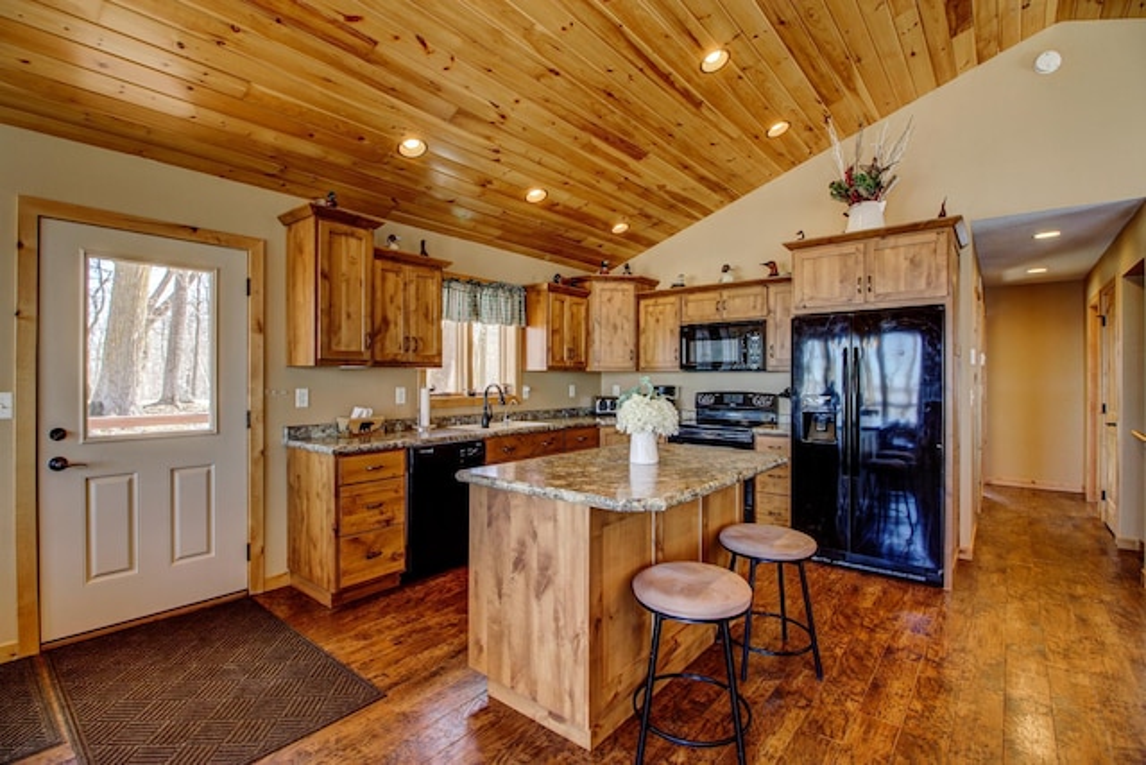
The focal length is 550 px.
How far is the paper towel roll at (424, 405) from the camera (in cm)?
411.7
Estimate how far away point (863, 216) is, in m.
3.832
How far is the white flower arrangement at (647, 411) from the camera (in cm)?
234.6
